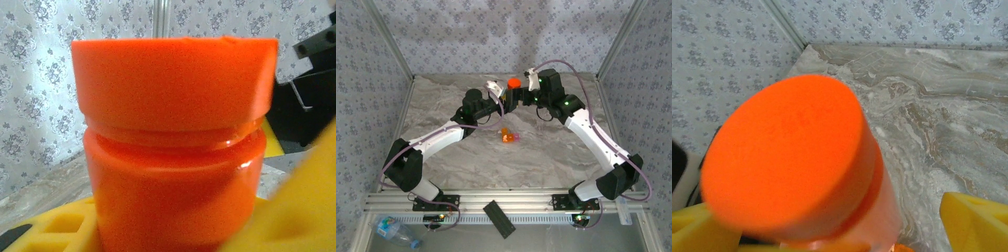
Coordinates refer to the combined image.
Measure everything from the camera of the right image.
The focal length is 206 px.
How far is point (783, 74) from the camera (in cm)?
81.3
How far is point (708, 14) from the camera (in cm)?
57.5
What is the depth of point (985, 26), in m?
0.424
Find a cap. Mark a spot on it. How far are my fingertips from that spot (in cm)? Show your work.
Where the fingertips would meet: at (843, 203), depth ≈ 9.3 cm
Cap: at (782, 158), depth ≈ 5.4 cm
Forward = object depth - fingertip depth = 5.4 - 9.3 = -3.9 cm
Right of the fingertips ≈ -1.7 cm
Down from the fingertips ≈ -2.7 cm
Straight-line distance = √(forward² + right² + down²) = √((-3.9)² + (-1.7)² + (-2.7)²) = 5.0 cm
